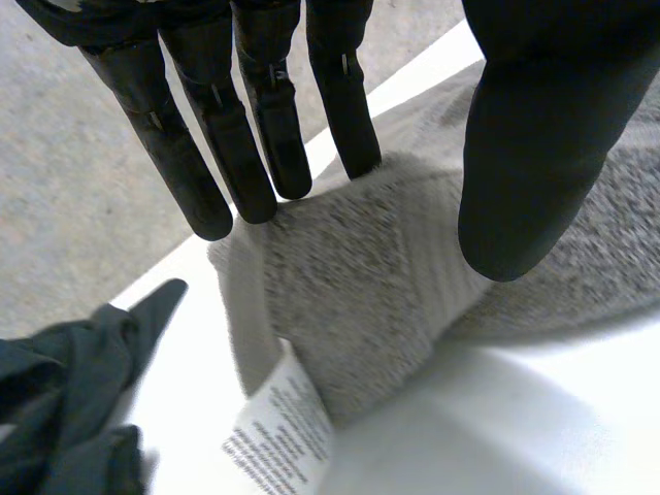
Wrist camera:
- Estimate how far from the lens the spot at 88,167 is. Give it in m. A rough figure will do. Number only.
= 0.55
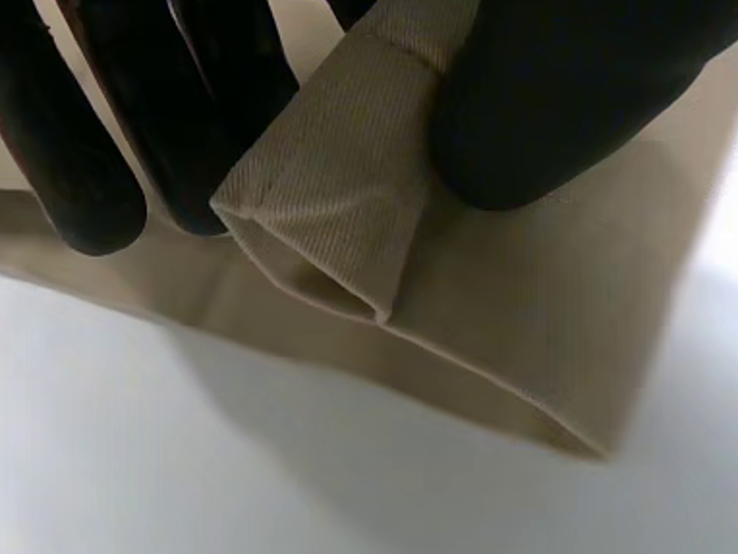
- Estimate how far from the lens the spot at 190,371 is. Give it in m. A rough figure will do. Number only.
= 0.18
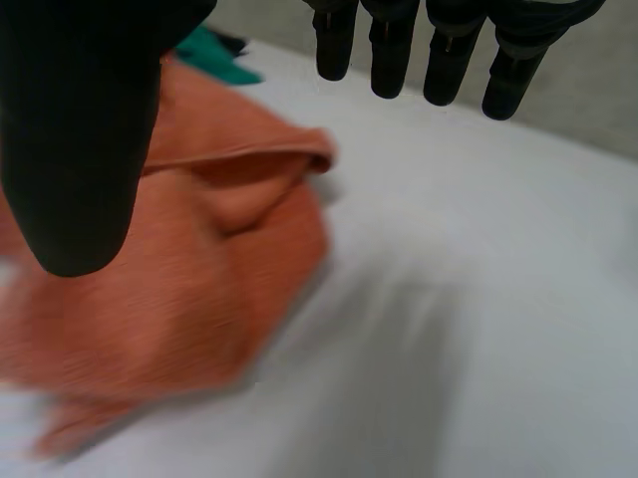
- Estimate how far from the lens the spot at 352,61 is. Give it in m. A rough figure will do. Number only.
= 0.76
